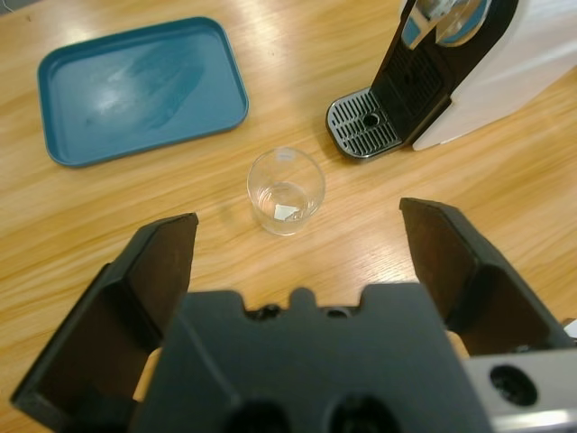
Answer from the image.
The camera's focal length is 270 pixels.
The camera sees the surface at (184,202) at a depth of 31 cm.
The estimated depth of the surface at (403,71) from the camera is 27 cm.
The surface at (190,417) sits 4 cm from the camera.
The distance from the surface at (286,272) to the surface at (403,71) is 25 cm.
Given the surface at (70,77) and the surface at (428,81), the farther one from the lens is the surface at (70,77).
